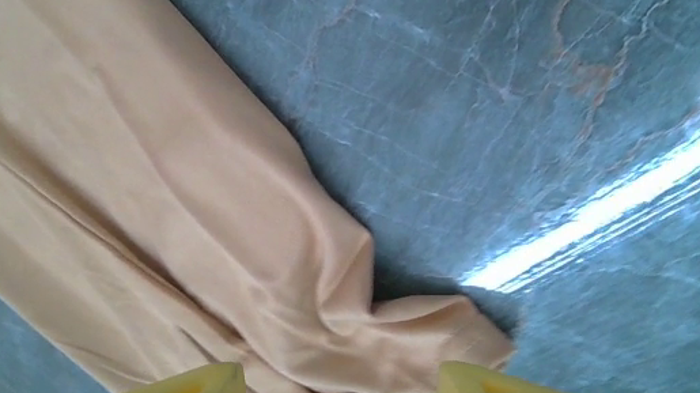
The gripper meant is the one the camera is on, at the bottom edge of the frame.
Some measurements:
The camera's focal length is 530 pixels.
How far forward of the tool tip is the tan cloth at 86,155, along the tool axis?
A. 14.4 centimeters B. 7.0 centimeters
A
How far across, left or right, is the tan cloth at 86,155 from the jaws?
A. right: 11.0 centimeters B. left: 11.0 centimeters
B
